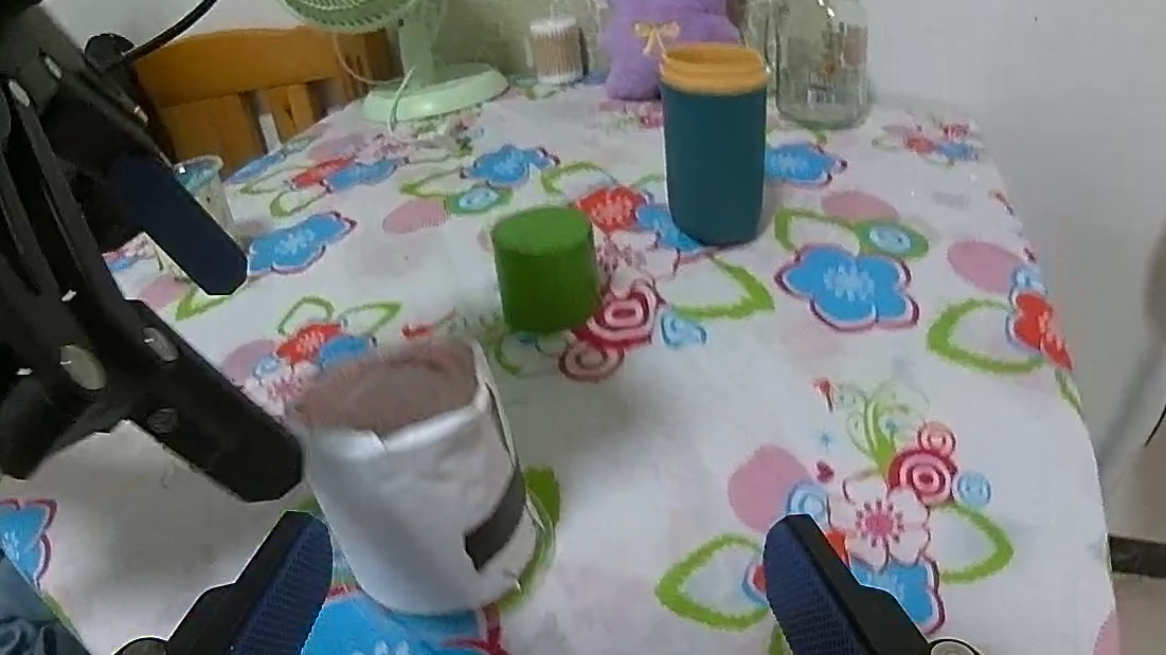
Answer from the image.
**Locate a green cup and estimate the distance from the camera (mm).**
(543, 269), 301 millimetres

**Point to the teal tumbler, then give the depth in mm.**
(713, 142), 330 millimetres

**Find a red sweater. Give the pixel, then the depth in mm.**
I can't answer that: there isn't a red sweater in the photo.

